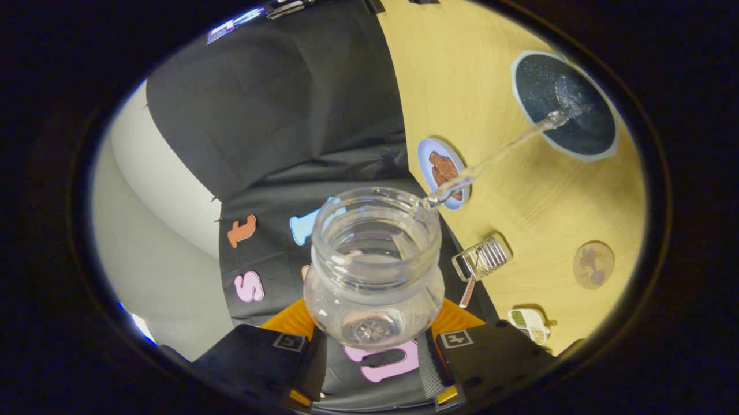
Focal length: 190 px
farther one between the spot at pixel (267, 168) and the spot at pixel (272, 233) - the spot at pixel (267, 168)
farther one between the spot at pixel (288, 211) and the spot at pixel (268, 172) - the spot at pixel (268, 172)
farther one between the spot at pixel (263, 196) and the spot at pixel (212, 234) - the spot at pixel (212, 234)
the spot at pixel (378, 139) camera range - 104 cm
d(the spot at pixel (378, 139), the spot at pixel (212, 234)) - 186 cm
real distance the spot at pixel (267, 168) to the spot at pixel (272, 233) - 55 cm
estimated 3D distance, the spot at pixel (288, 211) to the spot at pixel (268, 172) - 47 cm
